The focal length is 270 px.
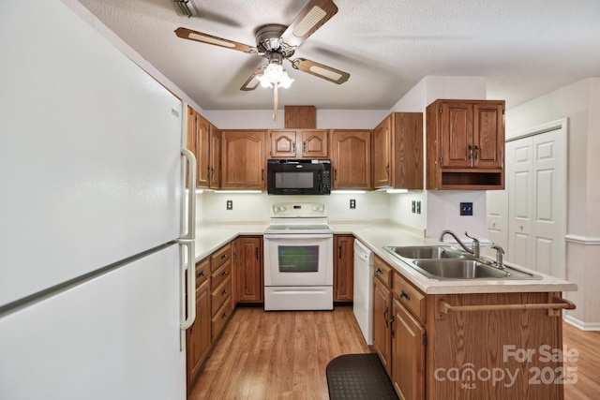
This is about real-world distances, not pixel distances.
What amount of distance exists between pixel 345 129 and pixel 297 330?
7.47 feet

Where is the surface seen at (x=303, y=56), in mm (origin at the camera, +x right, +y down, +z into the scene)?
(27, -1172, 2180)

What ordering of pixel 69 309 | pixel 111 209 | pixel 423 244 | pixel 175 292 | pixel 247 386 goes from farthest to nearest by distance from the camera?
pixel 423 244, pixel 247 386, pixel 175 292, pixel 111 209, pixel 69 309

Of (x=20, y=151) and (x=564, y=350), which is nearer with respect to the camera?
(x=20, y=151)

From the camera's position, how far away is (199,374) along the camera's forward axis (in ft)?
6.23

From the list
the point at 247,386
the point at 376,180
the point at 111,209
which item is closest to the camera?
the point at 111,209

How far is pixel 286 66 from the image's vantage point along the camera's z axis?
2.34m

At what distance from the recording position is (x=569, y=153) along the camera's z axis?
2676mm

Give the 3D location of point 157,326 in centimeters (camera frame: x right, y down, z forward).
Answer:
(-47, 42, 88)

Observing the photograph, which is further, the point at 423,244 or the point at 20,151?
the point at 423,244

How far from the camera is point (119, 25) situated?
1771 mm

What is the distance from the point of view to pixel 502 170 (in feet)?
7.34

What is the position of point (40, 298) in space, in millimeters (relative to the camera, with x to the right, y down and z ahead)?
(-472, 179, 485)

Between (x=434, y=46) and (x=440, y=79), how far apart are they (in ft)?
1.87

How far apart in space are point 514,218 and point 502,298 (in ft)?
9.01

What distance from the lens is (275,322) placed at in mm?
2670

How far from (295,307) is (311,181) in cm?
143

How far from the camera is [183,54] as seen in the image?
6.97ft

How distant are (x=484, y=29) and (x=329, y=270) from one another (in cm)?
240

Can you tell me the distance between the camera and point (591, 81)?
2490mm

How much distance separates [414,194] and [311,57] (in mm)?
1658

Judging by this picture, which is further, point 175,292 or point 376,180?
point 376,180

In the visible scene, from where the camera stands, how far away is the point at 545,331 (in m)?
1.26
